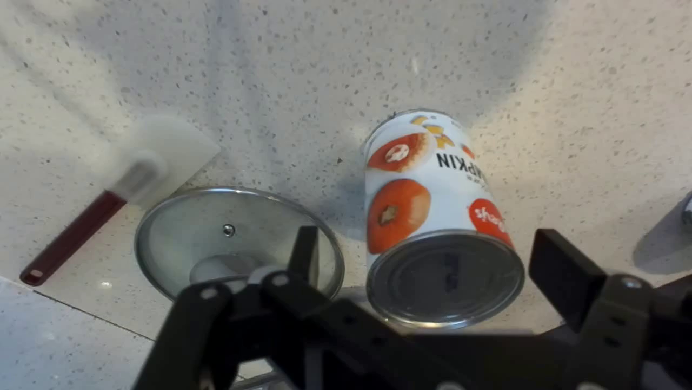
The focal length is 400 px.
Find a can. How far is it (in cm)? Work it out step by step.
Pixel: (440, 200)
Edges: (366, 247), (492, 195)
Apparent size = sqrt((492 - 366)^2 + (247 - 195)^2) = 136 px
Physical size ≈ 6.6 cm
Depth = focal length * physical size / apparent size = 400 * 6.6 / 136 = 19.4 cm
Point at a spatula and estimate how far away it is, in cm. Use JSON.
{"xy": [76, 236], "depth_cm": 32.2}
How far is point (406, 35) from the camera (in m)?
0.226
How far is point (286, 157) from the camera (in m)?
0.280
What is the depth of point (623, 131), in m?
0.260
